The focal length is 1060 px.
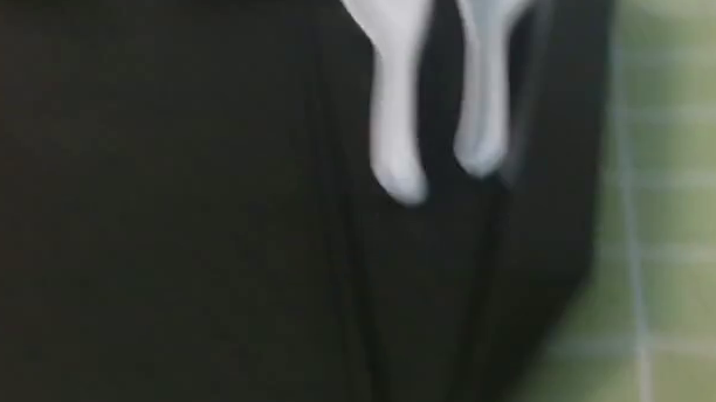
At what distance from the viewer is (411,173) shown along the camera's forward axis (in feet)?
1.097

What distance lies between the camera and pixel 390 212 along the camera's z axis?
33.3 cm

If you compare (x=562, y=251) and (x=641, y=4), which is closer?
(x=562, y=251)

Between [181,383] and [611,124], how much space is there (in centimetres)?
16.7

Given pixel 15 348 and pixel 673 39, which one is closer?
pixel 15 348

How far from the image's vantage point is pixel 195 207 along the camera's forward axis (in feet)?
1.129

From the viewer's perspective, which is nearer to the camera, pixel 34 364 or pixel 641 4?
pixel 34 364

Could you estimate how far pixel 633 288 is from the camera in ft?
0.985

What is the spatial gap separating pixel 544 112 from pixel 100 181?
0.479 ft

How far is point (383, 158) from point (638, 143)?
8.7 centimetres

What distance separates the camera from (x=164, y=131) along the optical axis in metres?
0.375

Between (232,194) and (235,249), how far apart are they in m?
0.026

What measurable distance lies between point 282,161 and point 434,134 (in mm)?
52

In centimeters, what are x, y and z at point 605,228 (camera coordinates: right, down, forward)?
(7.6, 0.9, 32.0)

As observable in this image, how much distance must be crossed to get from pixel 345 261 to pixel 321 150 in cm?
5.4

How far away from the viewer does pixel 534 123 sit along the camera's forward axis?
324 millimetres

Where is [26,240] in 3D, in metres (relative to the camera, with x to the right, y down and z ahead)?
(-0.100, 0.012, 0.341)

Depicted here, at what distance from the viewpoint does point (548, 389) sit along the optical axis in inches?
10.86

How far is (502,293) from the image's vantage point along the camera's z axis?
0.909ft

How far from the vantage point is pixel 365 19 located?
1.293 ft

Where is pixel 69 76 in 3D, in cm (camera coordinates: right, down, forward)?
(-10.4, -4.6, 40.4)
